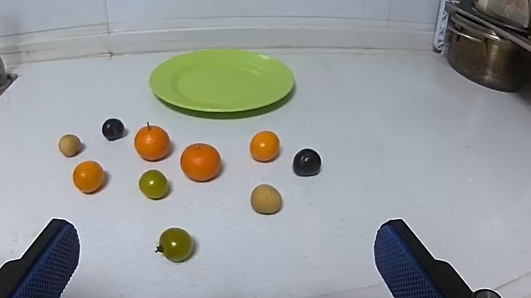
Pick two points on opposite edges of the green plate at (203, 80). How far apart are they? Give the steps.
True size ≈ 21.8 cm
Opposite edges: (149, 80), (294, 80)
Apparent size = 294 - 149 = 145 px
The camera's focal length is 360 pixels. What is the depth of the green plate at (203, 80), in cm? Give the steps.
Depth = focal length · true size / apparent size = 360 · 21.8 / 145 = 54.1 cm
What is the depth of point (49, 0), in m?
0.632
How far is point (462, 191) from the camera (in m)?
0.338
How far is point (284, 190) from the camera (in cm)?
35.4
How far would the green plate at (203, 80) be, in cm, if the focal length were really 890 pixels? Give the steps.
Depth = focal length · true size / apparent size = 890 · 21.8 / 145 = 133.8 cm
